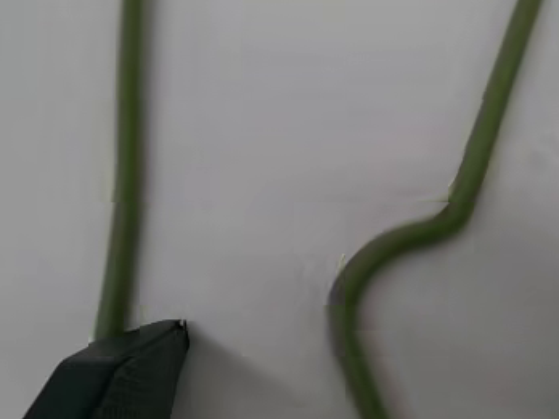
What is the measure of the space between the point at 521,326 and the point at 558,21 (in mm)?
53

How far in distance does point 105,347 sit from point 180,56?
0.175ft

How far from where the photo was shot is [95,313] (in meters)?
0.10

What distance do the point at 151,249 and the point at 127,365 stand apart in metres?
0.03

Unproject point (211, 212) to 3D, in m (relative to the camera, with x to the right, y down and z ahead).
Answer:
(-0.011, 0.001, 0.106)

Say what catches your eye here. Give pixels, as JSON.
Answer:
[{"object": "wire", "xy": [354, 329]}]

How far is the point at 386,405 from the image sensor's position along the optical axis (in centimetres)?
9.5

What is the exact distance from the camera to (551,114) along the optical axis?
0.10m

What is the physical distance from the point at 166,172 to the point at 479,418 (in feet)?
0.21

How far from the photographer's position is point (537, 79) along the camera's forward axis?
0.11 metres

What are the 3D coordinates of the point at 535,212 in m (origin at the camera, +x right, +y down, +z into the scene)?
(0.042, 0.000, 0.101)

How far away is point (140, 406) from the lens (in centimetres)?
8.1

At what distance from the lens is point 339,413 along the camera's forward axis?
9.5 cm

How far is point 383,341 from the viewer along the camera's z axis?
98 mm

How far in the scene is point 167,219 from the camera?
0.348ft
